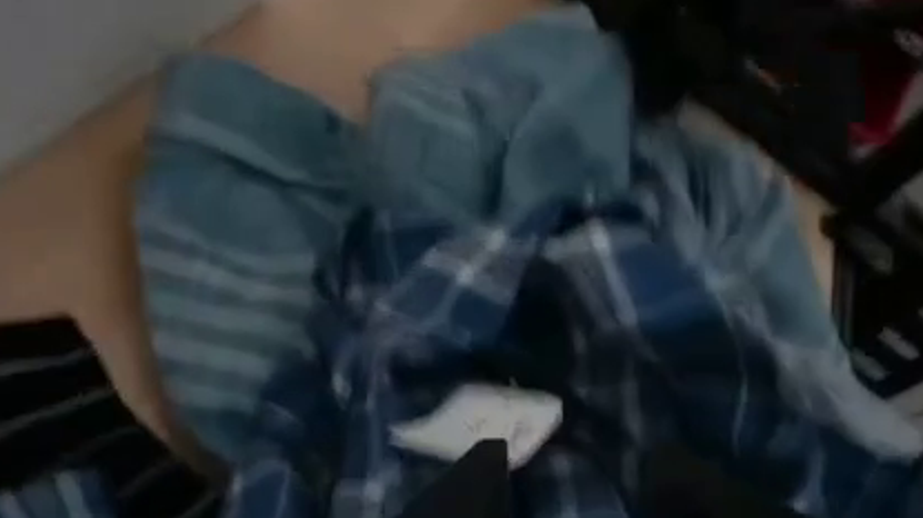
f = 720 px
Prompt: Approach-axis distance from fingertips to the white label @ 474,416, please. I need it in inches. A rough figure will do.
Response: 4in

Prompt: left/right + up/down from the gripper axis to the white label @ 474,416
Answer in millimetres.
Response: 23mm to the left; 37mm down

